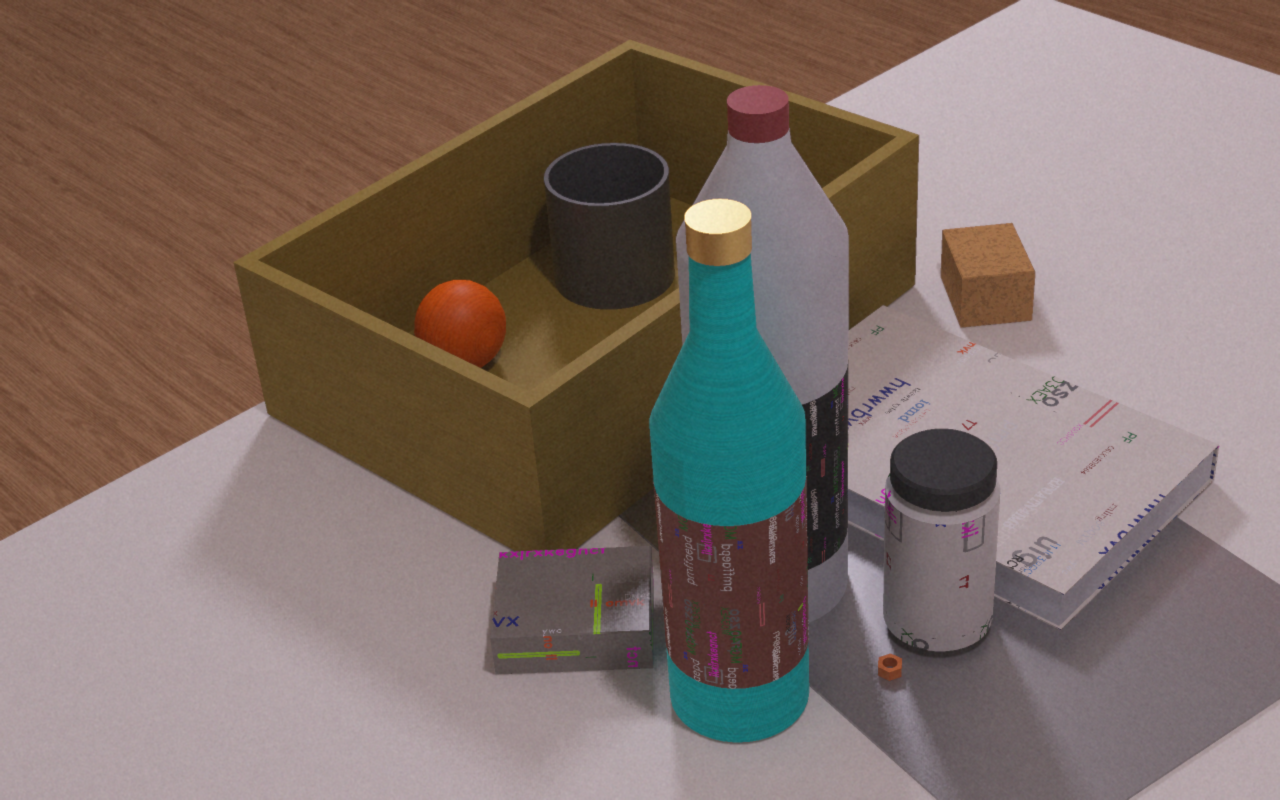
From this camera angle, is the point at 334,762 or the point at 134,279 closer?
the point at 334,762

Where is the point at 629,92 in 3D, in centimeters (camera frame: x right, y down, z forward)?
(-0.8, -23.1, 142.6)

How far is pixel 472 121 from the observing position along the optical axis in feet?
9.73

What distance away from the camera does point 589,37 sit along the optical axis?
318.0 centimetres

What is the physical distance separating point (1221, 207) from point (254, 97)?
200.8cm

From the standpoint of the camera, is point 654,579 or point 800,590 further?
point 654,579

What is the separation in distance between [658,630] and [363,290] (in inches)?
13.75

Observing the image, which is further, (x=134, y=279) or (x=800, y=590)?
(x=134, y=279)

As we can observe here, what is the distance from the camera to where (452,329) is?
1.25 meters

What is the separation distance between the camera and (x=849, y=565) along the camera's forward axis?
1.11 metres

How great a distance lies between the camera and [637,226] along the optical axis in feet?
4.29

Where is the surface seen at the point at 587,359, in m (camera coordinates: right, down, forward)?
(-0.030, -0.023, 1.089)

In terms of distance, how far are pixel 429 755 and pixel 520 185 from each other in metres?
0.49

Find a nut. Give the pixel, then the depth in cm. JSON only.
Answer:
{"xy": [891, 662], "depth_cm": 104.2}

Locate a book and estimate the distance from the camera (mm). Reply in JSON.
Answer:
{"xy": [1046, 445], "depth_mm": 1147}

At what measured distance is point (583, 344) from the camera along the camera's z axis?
1308 mm

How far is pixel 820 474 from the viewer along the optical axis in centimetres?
101.8

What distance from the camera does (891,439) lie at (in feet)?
3.81

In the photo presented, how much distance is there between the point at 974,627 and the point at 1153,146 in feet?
1.95
